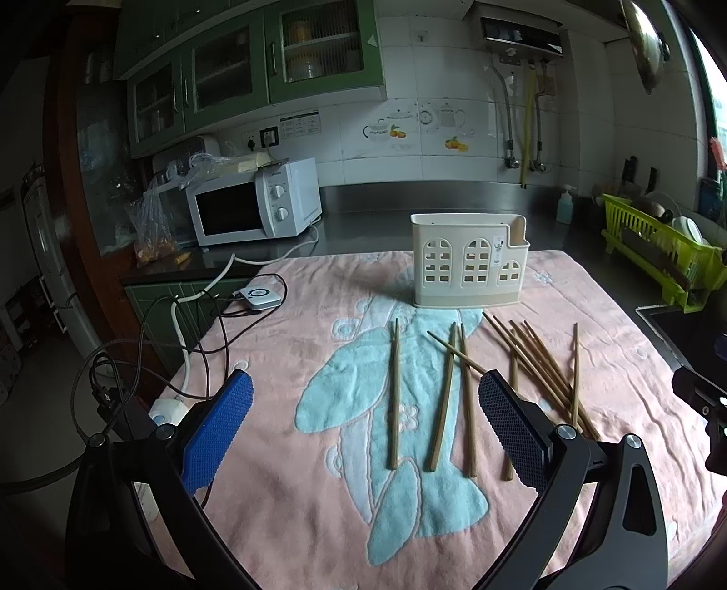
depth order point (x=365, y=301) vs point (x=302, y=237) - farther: Point (x=302, y=237)
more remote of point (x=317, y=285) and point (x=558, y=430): Point (x=317, y=285)
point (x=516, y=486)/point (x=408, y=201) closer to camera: Point (x=516, y=486)
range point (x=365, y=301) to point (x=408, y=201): 30 in
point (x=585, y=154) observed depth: 30 in
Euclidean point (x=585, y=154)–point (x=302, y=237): 46 in
